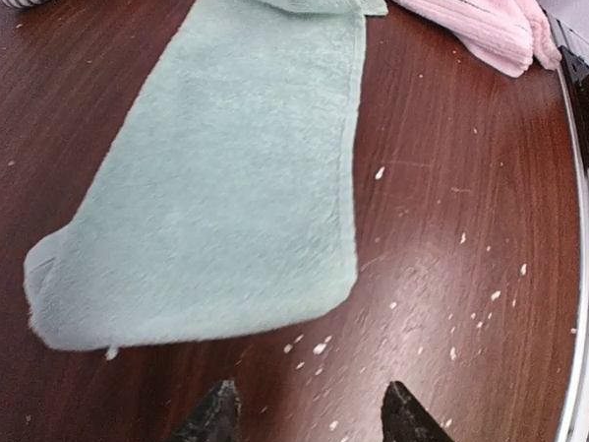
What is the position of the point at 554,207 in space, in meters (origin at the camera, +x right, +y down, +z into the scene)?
(0.201, -0.012, 0.202)

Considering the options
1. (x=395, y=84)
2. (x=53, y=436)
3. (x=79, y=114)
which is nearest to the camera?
(x=53, y=436)

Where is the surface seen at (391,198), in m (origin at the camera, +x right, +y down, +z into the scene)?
(0.056, -0.013, 0.184)

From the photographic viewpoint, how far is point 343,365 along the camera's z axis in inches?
5.91

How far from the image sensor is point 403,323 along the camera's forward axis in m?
0.161

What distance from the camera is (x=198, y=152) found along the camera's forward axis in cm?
17.2

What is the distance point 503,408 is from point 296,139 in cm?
20.4

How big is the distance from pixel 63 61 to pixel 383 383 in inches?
12.12

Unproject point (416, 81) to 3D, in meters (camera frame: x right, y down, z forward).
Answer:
(0.091, -0.105, 0.222)

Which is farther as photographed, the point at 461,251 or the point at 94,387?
the point at 461,251

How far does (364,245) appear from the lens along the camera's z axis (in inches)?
6.79

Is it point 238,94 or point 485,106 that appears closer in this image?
point 238,94

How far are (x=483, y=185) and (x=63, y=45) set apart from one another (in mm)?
338

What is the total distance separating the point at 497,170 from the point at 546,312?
0.346 ft

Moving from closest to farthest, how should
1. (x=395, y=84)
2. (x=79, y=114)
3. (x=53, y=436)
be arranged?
(x=53, y=436)
(x=79, y=114)
(x=395, y=84)

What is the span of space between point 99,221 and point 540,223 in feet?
0.921

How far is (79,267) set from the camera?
138 millimetres

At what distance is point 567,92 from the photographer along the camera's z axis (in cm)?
26.4

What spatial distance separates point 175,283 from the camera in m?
0.138

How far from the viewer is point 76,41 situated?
202 millimetres

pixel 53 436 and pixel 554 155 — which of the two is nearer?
pixel 53 436

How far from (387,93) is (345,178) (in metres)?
0.082

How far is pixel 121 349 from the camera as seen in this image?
14.0 centimetres
